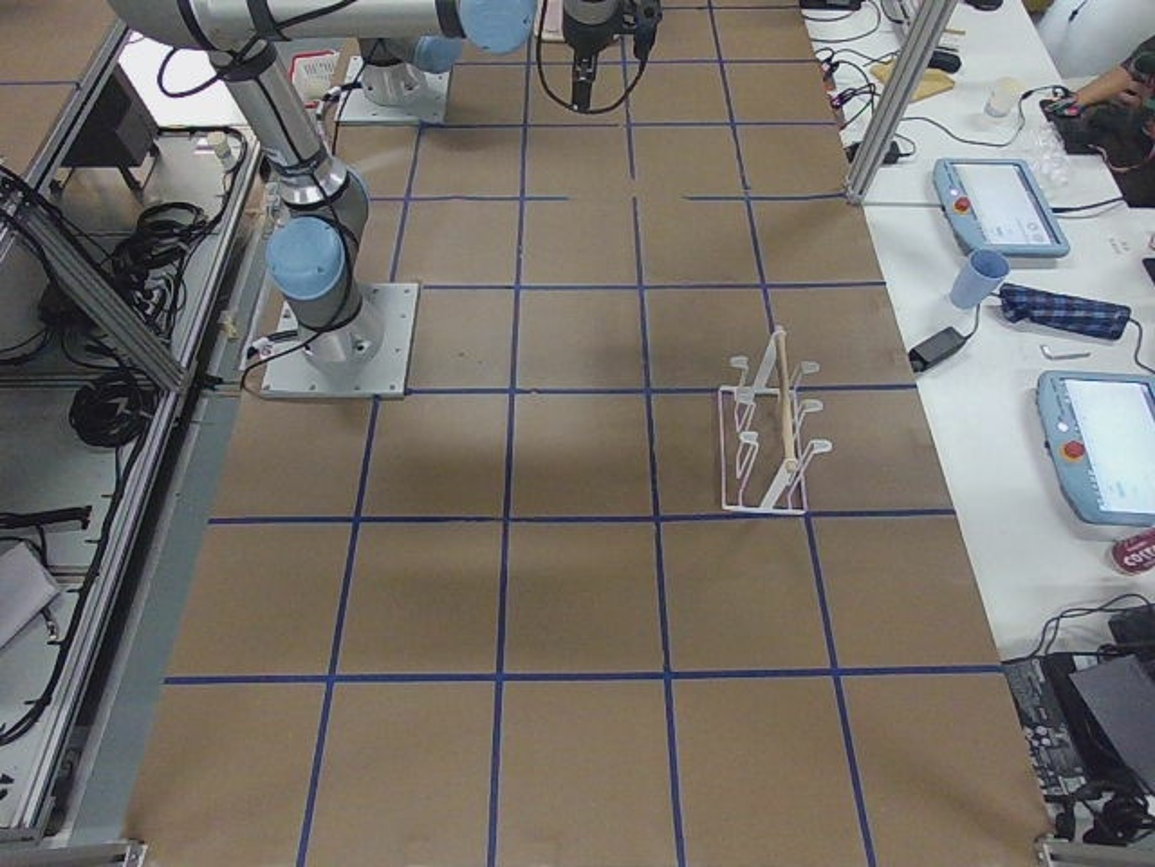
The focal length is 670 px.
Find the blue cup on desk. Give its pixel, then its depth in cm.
(986, 268), 131.2 cm
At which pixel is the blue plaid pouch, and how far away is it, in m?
(1051, 311), 1.310 m
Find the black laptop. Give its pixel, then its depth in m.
(1087, 719), 0.903 m
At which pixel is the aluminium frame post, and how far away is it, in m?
(923, 40), 1.106 m
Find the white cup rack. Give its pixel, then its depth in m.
(766, 456), 1.107 m
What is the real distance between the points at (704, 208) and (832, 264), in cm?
28.7
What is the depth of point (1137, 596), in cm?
104.6
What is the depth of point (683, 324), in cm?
125.3
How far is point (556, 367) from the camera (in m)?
1.204
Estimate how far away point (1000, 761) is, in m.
0.884
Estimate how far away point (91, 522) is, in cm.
176.6
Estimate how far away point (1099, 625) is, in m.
1.042
